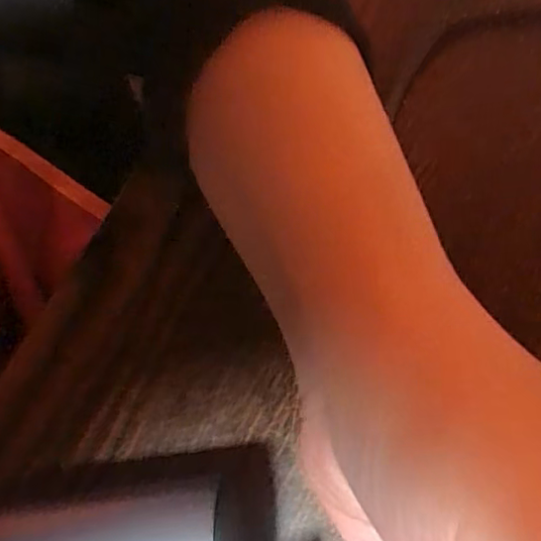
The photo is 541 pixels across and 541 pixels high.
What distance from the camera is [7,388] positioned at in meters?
0.20

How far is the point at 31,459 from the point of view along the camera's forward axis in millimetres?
198

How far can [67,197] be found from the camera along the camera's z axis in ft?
1.28

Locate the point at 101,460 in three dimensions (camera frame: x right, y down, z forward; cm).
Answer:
(-4.9, 5.7, 19.4)

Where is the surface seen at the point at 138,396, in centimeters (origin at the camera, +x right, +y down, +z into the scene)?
(-4.0, 3.9, 19.7)

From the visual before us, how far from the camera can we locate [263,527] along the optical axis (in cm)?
18.4

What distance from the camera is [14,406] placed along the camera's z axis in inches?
7.94

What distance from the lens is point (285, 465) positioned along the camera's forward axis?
0.19m

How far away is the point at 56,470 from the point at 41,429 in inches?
0.53

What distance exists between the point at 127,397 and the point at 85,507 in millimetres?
37

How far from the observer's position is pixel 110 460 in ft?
0.64

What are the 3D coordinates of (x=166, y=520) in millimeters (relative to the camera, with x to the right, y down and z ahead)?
(-26, 65, 164)

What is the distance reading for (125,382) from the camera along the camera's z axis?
19.9cm

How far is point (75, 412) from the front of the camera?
0.654ft
